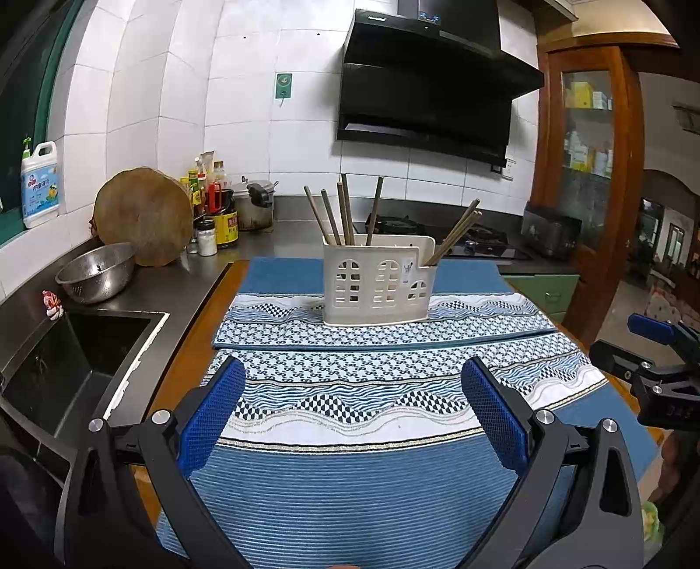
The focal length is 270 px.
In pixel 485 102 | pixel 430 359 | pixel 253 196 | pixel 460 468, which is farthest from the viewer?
pixel 485 102

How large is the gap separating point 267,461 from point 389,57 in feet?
4.30

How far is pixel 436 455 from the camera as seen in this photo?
0.796 ft

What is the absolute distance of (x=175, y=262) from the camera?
27.44 inches

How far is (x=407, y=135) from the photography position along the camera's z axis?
108.5cm

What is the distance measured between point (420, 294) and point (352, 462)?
12.08 inches

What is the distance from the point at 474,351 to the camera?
1.333ft

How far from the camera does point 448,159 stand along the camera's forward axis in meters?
1.21

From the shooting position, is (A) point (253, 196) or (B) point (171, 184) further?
(A) point (253, 196)

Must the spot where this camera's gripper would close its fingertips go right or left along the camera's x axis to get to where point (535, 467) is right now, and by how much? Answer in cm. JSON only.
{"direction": "right", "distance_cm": 4.7}

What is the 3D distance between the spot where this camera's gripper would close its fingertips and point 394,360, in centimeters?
27.6

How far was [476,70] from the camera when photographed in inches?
32.41

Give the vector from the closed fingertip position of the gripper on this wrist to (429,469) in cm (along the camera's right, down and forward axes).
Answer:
(8.1, 16.2, 9.6)

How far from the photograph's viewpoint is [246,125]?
1.00 metres

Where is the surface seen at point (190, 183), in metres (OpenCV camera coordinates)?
(-0.577, -0.354, 0.785)

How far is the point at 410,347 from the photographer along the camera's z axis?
0.41 m

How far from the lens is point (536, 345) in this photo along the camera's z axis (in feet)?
1.37

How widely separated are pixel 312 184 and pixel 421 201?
1.792 ft

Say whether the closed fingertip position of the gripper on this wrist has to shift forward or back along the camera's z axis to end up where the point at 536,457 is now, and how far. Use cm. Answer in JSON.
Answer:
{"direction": "back", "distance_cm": 8.3}

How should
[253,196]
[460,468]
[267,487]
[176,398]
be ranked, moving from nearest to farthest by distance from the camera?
1. [267,487]
2. [460,468]
3. [176,398]
4. [253,196]

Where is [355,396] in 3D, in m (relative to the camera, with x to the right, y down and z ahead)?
(0.003, 0.144, 0.321)

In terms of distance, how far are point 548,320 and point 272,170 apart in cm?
118.4

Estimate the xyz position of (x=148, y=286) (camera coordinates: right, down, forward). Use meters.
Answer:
(-0.531, 0.010, 0.553)

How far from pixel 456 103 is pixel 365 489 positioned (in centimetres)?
140.0

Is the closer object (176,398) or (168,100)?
(176,398)

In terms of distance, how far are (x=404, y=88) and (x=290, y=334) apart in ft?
3.72
